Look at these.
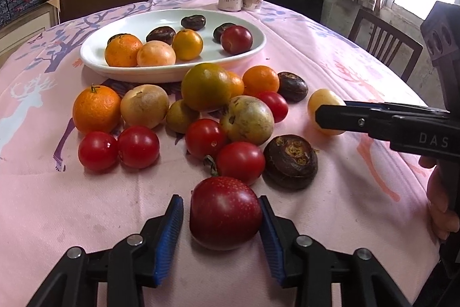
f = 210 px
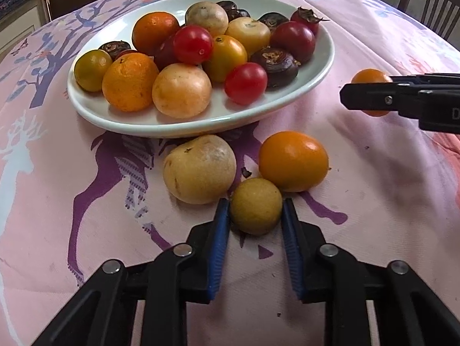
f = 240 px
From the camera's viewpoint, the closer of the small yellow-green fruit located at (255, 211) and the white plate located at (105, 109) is the small yellow-green fruit.
